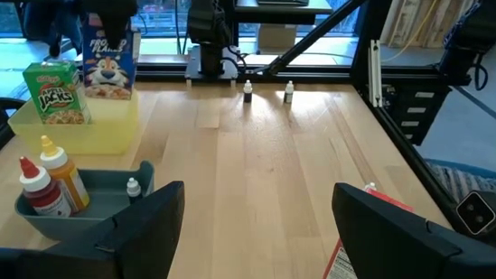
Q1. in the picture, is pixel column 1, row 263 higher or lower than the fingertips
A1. Pixel column 1, row 263 is lower in the picture.

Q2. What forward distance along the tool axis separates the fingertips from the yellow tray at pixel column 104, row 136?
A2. 37.1 cm along the approach axis.

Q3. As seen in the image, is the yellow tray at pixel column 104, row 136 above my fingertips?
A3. Yes.

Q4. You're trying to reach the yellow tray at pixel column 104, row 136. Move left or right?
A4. Looks like left.

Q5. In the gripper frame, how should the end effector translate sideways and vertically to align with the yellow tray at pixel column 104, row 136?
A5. Shift 22.5 cm left and 10.2 cm down.

